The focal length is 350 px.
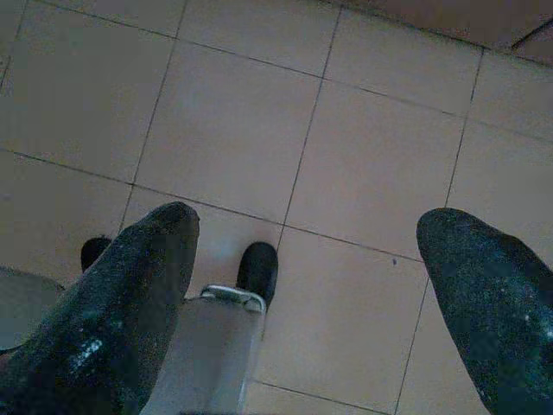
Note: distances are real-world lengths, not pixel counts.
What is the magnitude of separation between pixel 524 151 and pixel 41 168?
96.9 cm

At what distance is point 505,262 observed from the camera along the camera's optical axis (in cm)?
6.9

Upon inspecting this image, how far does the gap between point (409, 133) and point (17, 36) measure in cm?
79.8

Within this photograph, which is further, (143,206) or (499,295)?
(143,206)

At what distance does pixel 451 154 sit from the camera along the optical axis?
0.697 metres

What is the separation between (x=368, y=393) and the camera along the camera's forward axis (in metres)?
0.655

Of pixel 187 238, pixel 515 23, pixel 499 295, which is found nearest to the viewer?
pixel 499 295

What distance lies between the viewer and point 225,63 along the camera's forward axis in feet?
2.249

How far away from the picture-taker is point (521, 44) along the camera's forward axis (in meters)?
0.633

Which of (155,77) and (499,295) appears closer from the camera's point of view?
(499,295)

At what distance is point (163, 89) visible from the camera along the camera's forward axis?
678 millimetres

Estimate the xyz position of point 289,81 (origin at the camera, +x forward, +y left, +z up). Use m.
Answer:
(0.689, -0.032, 0.239)

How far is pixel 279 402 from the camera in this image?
2.134 feet

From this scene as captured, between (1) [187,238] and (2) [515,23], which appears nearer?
(1) [187,238]

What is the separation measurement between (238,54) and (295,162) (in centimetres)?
24.5

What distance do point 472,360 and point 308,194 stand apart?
60.8 cm

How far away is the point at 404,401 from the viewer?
655 mm

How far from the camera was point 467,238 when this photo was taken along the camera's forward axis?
0.080 metres

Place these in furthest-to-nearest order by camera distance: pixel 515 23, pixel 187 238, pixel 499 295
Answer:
pixel 515 23 > pixel 187 238 > pixel 499 295

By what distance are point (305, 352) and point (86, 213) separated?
19.49 inches

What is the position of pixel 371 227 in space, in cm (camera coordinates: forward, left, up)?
(68.1, -19.4, -5.4)

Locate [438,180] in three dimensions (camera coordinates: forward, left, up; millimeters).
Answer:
(693, -336, 41)

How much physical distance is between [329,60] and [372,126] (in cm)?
15.9
